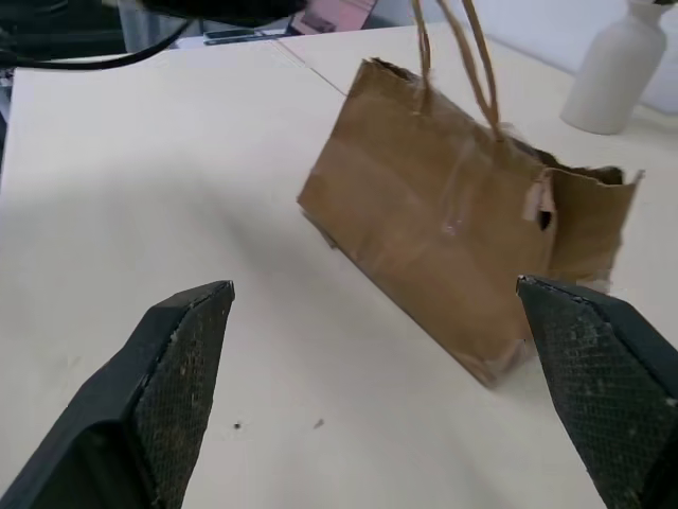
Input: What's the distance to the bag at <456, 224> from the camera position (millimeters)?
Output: Approx. 240 millimeters.
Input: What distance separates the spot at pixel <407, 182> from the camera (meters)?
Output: Approx. 0.268 meters.
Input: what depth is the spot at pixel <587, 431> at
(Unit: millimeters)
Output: Approx. 74 millimeters.
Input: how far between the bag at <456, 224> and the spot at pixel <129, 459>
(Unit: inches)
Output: Approx. 8.4 inches.
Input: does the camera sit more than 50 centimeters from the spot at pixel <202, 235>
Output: No.
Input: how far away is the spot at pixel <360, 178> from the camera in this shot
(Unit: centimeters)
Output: Approx. 29.5 centimeters.
